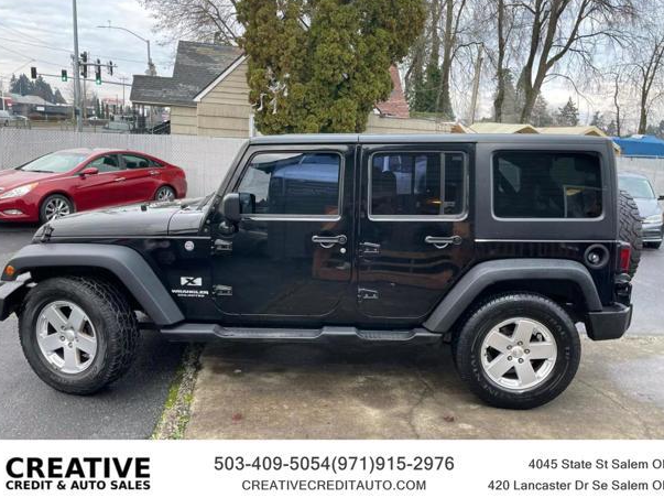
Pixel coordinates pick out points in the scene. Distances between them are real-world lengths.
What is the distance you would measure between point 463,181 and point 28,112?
74.2 meters

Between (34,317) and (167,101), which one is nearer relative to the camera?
(34,317)

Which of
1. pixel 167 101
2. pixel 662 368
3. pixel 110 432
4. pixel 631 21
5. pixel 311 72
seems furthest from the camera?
pixel 631 21

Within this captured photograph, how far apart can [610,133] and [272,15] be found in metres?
49.4

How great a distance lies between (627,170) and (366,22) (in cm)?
983

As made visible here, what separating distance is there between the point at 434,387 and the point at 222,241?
77.3 inches

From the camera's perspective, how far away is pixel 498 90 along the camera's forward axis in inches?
1155

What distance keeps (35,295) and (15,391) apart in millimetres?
733

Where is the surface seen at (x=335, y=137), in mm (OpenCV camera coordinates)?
(24, -799, 3934)

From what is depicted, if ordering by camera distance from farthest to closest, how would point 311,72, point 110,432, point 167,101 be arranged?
point 167,101
point 311,72
point 110,432

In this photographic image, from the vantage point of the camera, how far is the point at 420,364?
15.5 feet

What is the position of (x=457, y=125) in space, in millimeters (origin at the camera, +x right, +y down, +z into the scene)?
(4600, -4537, 20091)

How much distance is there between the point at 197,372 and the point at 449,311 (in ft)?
6.71

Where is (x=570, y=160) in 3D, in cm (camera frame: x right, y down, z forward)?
(167, -62, 382)

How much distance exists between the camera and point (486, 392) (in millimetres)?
3851

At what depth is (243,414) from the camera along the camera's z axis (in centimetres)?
370

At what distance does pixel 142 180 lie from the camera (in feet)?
38.6

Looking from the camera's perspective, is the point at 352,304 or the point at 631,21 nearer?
the point at 352,304

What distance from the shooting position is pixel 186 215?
4071mm

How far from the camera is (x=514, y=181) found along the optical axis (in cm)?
384

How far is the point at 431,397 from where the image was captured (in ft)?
13.4

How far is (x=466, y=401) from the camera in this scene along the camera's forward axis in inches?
159
